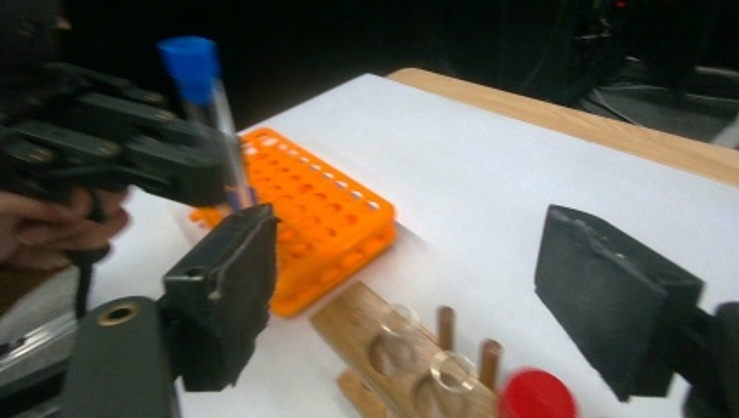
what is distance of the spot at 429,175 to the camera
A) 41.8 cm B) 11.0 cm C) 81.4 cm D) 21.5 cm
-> A
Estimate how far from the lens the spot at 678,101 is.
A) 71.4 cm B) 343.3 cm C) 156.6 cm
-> C
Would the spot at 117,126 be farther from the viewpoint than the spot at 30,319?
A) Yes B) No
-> B
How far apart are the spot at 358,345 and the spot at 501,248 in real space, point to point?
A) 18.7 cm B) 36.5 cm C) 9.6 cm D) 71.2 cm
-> A
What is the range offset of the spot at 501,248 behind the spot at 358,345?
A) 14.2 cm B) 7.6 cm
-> A
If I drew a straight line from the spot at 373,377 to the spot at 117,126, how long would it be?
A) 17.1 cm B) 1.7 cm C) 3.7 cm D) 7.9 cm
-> A
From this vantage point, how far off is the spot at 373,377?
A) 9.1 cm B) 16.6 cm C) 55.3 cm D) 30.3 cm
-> B
